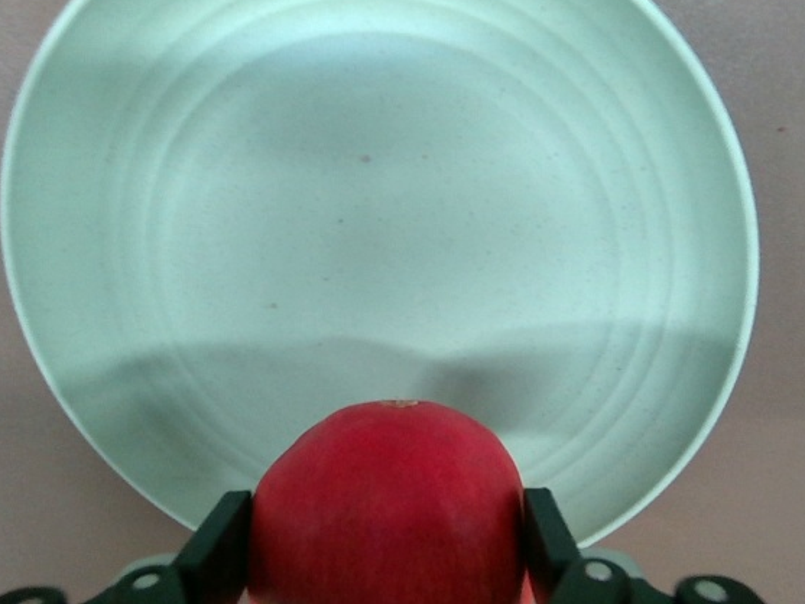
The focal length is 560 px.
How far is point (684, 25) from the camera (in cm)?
15.4
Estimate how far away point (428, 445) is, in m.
0.140
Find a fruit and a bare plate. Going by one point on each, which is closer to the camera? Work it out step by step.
Fruit: pixel (388, 516), depth ~ 12.4 cm
Bare plate: pixel (379, 204), depth ~ 17.8 cm
Compare the depths: 12.4 < 17.8
Closer: fruit
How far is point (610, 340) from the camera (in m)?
0.184
